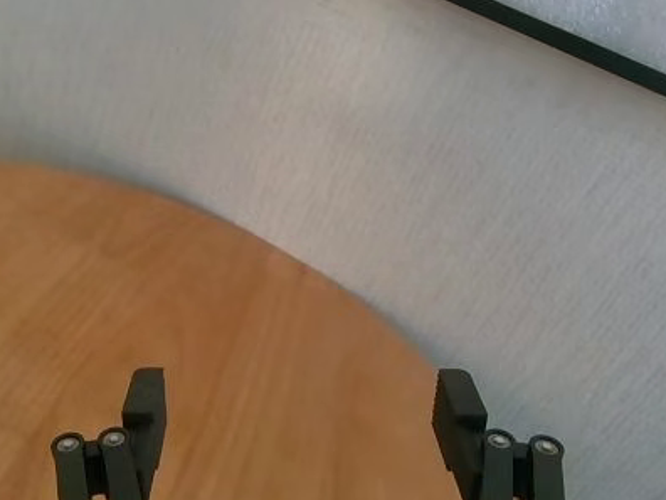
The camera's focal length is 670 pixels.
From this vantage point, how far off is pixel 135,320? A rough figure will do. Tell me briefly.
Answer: That's 43 cm.
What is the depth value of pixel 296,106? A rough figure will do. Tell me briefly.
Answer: That's 52 cm.
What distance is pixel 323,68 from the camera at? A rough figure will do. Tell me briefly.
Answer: Its depth is about 50 cm.
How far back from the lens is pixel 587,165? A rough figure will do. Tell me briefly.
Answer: Close to 46 cm.
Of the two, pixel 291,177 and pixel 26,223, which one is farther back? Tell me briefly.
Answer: I'd go with pixel 291,177.
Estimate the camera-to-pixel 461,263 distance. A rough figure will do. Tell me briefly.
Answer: 52 cm or so.
